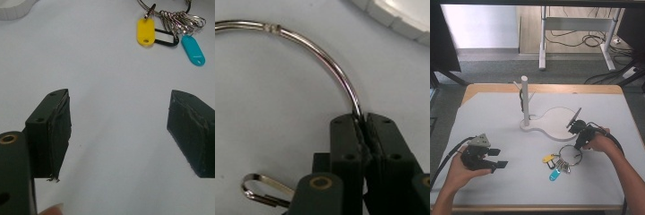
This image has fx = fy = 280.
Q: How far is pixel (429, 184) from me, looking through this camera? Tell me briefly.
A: Maybe 6.6 cm.
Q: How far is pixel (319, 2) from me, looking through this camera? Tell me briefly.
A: Maybe 10.3 cm.
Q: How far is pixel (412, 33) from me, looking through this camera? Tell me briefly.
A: Maybe 9.5 cm.
